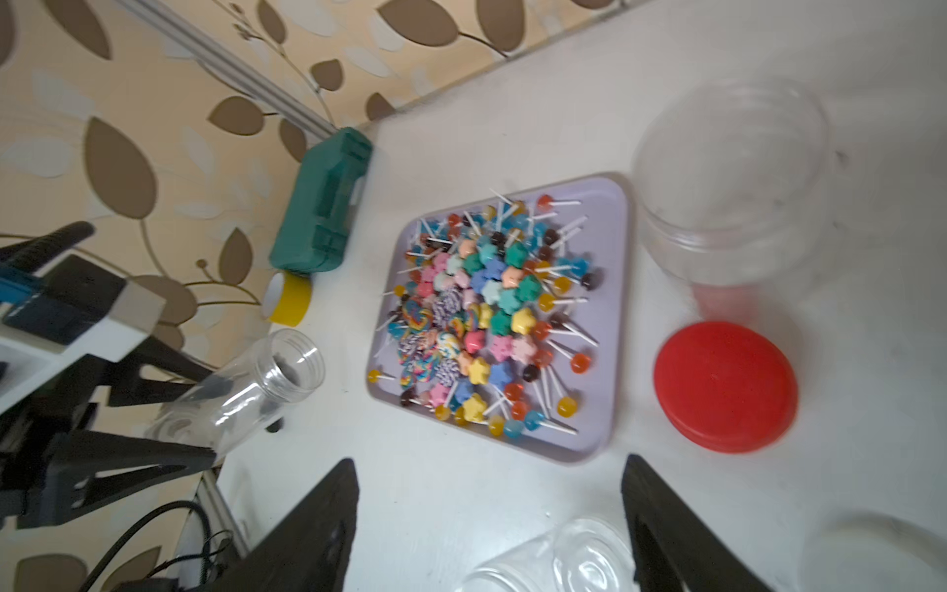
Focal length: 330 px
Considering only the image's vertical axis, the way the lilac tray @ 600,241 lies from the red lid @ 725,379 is up.
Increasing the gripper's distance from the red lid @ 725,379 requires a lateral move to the left.
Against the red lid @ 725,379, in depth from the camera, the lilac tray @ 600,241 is farther.
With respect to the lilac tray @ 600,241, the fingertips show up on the left side of the frame.
